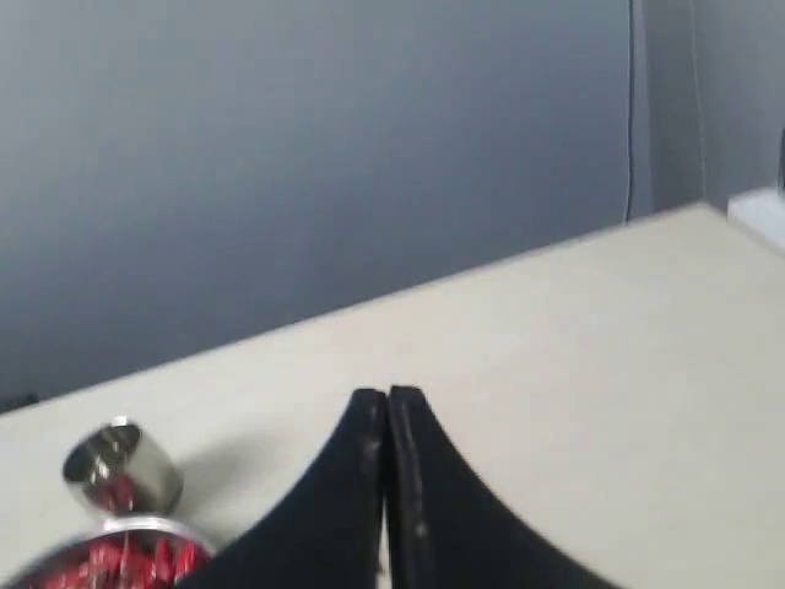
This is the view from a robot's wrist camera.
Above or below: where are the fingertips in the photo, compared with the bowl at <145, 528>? Above
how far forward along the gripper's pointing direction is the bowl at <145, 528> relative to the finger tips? 26.8cm
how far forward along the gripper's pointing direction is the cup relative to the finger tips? 28.6cm
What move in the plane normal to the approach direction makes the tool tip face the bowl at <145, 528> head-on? Left by 18.4cm / down by 27.7cm
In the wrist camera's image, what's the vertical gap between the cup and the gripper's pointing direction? Down by 24.0cm
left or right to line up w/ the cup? Left
